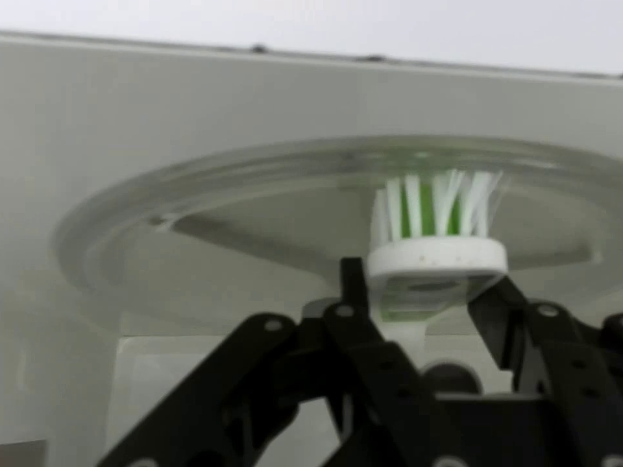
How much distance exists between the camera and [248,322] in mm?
121

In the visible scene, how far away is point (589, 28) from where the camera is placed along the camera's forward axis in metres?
0.096

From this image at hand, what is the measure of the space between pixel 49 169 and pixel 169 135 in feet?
0.129

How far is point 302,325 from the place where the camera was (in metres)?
0.128

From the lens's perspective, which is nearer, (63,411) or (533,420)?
(533,420)

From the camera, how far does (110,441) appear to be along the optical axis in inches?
13.87

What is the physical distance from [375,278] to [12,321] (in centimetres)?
18.4

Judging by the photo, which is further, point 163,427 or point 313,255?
point 313,255

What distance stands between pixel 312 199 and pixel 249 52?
0.066 m

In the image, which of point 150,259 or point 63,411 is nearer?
point 150,259

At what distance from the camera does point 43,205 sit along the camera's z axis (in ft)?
0.495

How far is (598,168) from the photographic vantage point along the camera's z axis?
13.3 centimetres

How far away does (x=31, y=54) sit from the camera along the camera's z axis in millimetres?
92

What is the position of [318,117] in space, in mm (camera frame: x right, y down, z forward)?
(2, -27, 109)

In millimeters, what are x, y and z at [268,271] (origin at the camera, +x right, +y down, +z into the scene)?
(-20, 18, 222)

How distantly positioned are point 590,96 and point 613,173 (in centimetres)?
4.5

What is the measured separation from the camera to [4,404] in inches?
8.86

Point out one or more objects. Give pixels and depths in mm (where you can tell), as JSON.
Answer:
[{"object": "brush", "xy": [435, 256], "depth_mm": 133}, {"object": "round glass turntable", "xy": [124, 215]}]
